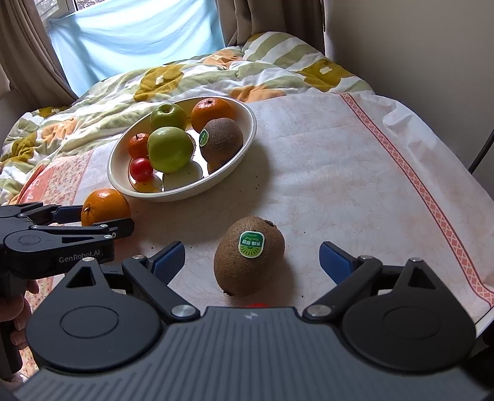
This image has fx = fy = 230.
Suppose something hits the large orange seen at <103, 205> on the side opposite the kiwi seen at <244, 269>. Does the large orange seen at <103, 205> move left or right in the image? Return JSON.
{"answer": "right"}
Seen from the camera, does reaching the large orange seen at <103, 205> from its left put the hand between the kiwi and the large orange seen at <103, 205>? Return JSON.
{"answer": "no"}
